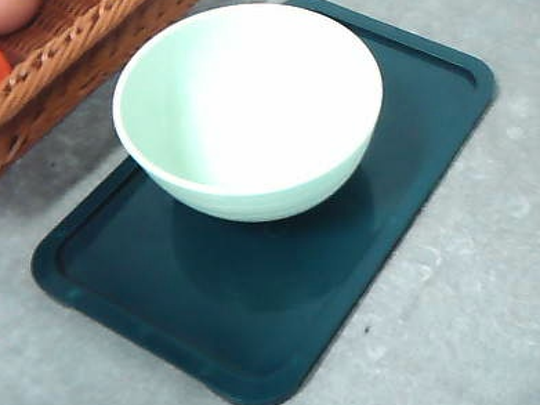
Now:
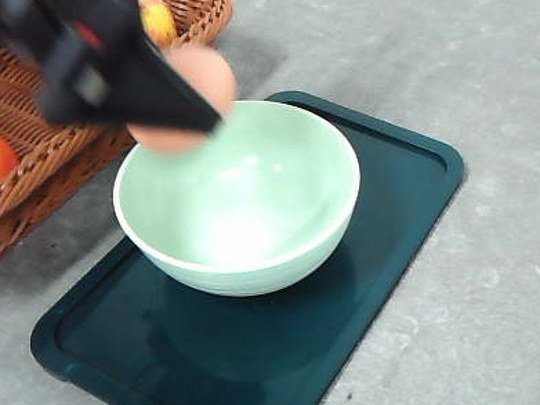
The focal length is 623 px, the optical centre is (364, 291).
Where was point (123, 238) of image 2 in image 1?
[126, 157]
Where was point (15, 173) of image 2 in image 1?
[7, 82]
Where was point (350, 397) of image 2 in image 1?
[367, 330]
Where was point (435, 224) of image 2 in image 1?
[461, 147]
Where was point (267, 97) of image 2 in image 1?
[280, 2]
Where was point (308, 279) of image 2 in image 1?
[323, 205]
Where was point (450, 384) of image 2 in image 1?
[474, 319]
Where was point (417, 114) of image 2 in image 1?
[444, 24]
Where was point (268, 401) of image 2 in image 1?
[281, 333]
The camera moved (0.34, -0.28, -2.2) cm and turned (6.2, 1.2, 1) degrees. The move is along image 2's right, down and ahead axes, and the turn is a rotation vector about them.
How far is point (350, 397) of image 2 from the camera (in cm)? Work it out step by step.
Match in image 1: (367, 330)
Lens distortion: small
Without the rotation = (367, 330) rotated by (-6.2, -1.2, -1) degrees = (355, 398)
Shift in x = 355 - 350 = 5 px, too small to triangulate
Estimated depth ≈ 34.0 cm
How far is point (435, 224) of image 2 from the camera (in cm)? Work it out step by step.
Match in image 1: (461, 147)
Lens distortion: small
Without the rotation = (461, 147) rotated by (-6.2, -1.2, -1) degrees = (444, 215)
Shift in x = 444 - 435 = 9 px, too small to triangulate
Estimated depth ≈ 41.2 cm
